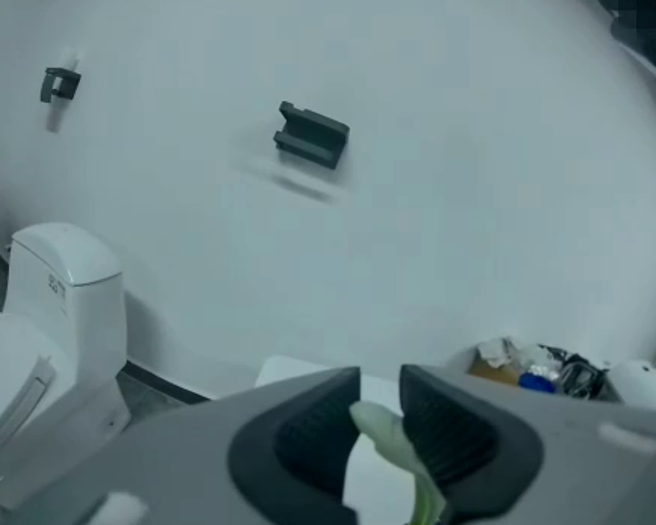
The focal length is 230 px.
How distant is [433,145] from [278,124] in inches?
17.33

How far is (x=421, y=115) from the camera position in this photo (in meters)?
0.530

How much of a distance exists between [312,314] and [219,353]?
1.281 ft

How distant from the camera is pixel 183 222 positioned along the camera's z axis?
26.17 inches

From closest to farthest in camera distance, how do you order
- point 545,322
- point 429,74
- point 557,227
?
1. point 429,74
2. point 557,227
3. point 545,322

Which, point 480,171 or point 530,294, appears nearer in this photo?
point 480,171

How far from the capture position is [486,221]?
59.0 centimetres

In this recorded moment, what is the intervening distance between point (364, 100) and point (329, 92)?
98 mm

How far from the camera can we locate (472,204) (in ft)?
1.908

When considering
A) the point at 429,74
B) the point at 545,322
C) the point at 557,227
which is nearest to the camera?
the point at 429,74

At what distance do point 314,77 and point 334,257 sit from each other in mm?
515

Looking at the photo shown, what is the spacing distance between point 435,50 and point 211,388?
55.66 inches

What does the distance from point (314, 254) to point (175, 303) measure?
524mm

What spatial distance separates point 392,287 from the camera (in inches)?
26.34

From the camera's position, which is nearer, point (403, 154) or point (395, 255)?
point (403, 154)

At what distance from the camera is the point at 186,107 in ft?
1.878

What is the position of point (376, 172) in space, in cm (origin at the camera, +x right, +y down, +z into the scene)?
(12.7, -24.9, 58.7)

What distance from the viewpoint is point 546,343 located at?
27.25 inches

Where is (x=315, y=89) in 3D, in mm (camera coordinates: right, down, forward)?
(-52, -472, 539)

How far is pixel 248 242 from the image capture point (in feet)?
2.185

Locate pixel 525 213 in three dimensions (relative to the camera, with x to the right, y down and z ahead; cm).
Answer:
(65.1, -16.5, 56.7)

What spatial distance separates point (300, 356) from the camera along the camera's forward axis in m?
0.760
